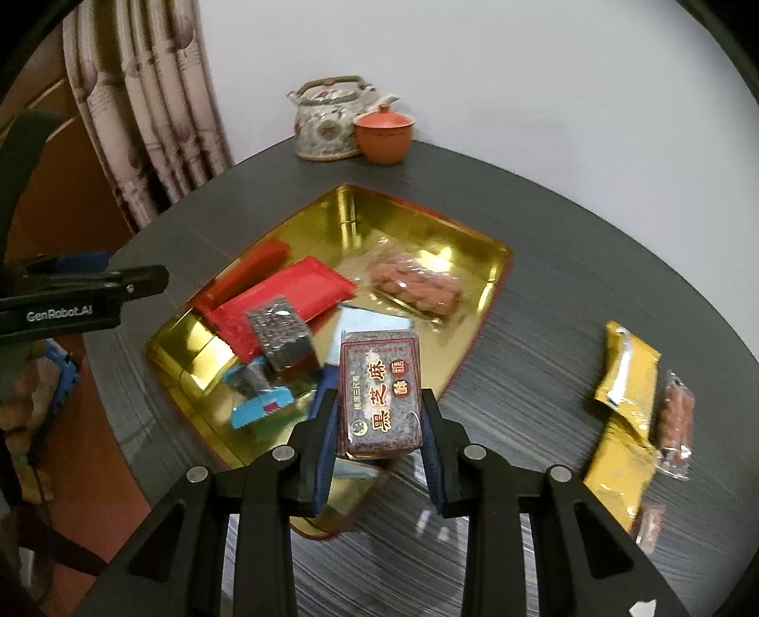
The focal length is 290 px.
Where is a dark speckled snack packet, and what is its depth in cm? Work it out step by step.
Pixel: (382, 392)
Edge pixels: (339, 396), (420, 392)
Size in the image = sqrt((420 - 339)**2 + (396 - 392)**2) = 81 px
Physical size ~ 3.0 cm
Distance from the camera = focal length * physical size / size in the image = 290 * 3.0 / 81 = 10.7 cm
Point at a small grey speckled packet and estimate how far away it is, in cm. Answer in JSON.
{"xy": [282, 340], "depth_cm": 15.2}
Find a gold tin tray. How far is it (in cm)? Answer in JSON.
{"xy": [427, 223], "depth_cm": 24.3}
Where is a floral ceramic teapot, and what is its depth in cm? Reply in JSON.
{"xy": [328, 124], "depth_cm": 35.2}
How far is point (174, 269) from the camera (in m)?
0.274
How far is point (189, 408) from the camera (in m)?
0.169
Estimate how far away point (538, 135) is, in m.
0.317
